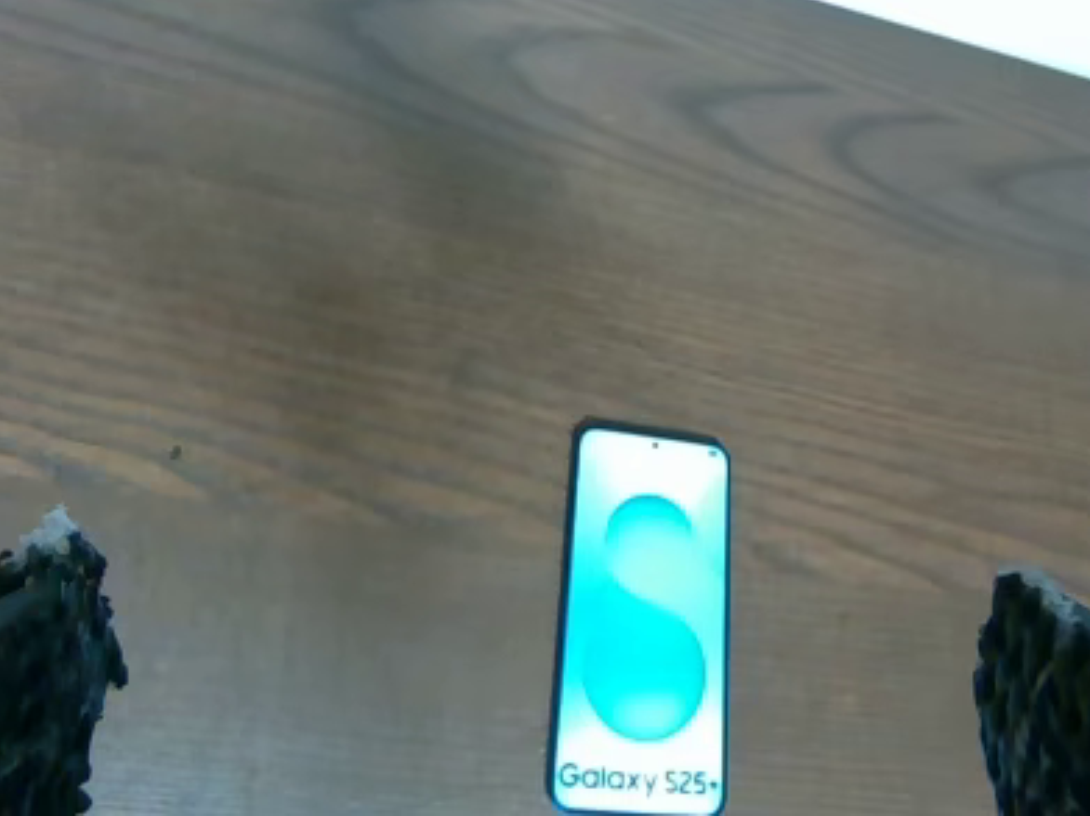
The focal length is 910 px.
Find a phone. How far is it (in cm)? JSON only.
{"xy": [636, 756], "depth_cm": 37.4}
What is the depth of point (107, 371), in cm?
37.3
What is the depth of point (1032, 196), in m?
0.559
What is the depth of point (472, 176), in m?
0.453
